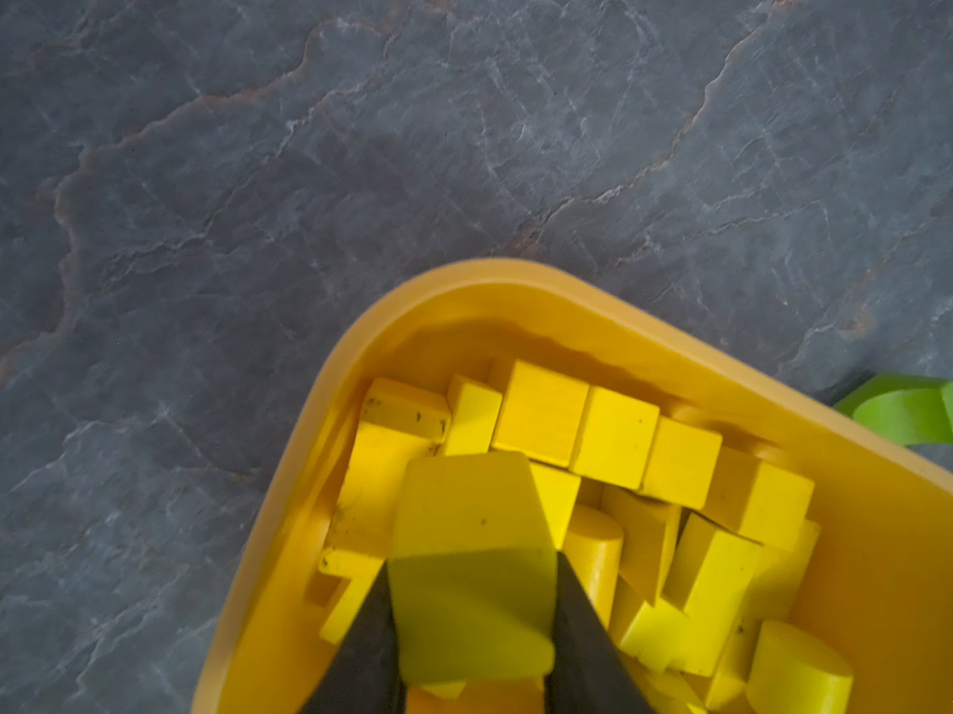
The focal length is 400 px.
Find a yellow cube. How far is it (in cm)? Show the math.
Pixel: (617, 427)
Endpoints: (602, 481), (625, 396)
Size in pixels = sqrt((625 - 602)**2 + (481 - 396)**2) = 88 px
Actual size ~ 3.0 cm
Distance from the camera = focal length * actual size / size in pixels = 400 * 3.0 / 88 = 13.6 cm
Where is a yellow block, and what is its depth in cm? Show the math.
Pixel: (760, 497)
Endpoints: (744, 537), (769, 464)
Size in pixels = sqrt((769 - 744)**2 + (537 - 464)**2) = 77 px
Actual size ~ 2.9 cm
Distance from the camera = focal length * actual size / size in pixels = 400 * 2.9 / 77 = 15.1 cm
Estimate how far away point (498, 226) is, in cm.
16.7
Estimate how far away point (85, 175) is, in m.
0.14
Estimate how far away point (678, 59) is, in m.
0.18
